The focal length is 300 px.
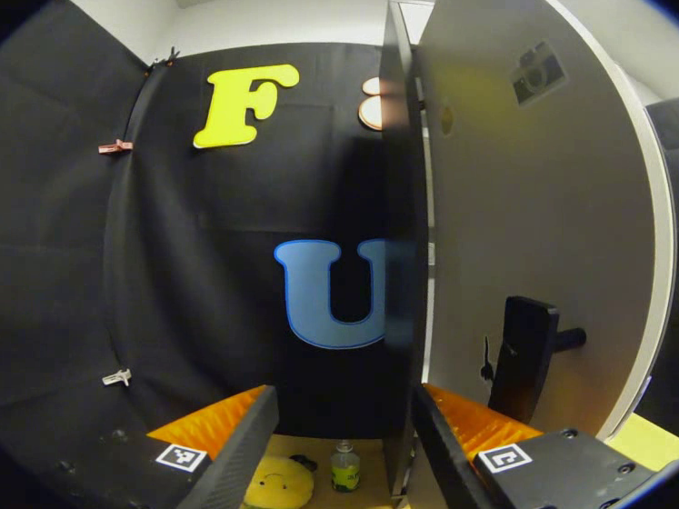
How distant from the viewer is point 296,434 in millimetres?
657

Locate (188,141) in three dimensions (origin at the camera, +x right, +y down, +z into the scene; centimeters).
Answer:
(-41.8, -35.2, 66.6)

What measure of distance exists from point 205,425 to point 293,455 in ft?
2.278

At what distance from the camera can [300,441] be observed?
2.100 feet

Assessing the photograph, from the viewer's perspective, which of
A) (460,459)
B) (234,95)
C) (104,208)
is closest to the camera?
(460,459)

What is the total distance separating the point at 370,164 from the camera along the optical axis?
0.661 m

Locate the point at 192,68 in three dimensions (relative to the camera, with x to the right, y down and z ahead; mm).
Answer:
(-493, -695, 677)

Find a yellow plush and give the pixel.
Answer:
[278,485]

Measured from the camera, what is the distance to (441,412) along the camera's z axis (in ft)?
0.366

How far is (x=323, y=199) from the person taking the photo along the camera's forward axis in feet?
2.172

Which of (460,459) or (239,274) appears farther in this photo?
(239,274)

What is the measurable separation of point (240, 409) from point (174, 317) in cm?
65.6

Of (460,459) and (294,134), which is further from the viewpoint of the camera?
(294,134)

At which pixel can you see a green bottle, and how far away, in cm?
(345, 467), 42.0 cm

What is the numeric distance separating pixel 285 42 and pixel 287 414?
1261 mm

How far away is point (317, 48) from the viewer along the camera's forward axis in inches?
26.67

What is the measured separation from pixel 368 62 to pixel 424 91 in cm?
53.7

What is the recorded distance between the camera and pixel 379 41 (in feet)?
2.215

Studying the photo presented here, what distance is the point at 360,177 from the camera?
66.0cm
